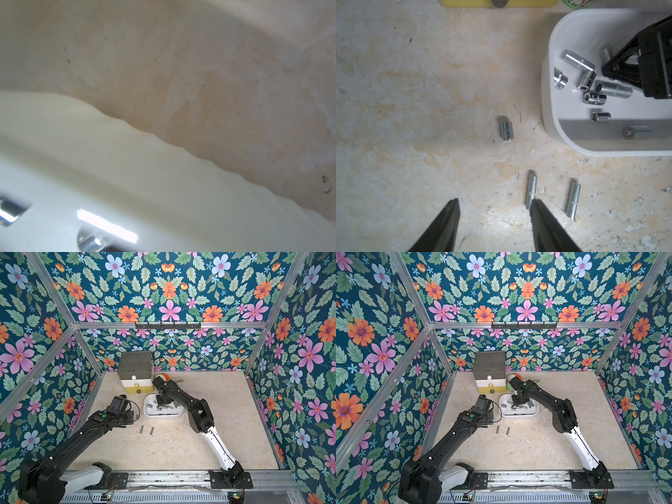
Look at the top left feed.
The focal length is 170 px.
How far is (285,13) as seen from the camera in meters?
0.069

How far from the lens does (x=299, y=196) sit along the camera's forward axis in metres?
0.086

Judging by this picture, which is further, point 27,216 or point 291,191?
point 27,216

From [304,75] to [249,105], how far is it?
31mm

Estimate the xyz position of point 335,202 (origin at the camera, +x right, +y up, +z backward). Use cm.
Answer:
(9.6, -4.1, -8.4)

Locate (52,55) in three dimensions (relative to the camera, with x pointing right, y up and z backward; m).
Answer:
(-0.055, 0.033, -0.091)

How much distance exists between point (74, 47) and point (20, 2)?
0.029 meters

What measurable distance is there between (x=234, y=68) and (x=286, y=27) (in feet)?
0.099

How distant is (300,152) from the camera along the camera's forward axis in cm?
8.1

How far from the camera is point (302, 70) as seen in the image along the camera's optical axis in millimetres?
73

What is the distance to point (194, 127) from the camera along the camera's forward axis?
0.087 m

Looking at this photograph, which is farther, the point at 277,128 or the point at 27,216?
the point at 27,216

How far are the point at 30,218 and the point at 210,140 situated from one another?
0.109m

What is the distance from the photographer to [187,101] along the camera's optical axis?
0.279 ft

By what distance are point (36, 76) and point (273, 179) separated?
133 mm

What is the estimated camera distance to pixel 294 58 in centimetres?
7.2

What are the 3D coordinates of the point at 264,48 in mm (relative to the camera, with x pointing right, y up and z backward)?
(47, 35, -74)

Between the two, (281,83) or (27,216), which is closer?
(281,83)

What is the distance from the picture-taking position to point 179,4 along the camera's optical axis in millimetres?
77

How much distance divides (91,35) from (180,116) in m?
0.056

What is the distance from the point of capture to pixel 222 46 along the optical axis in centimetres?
7.7
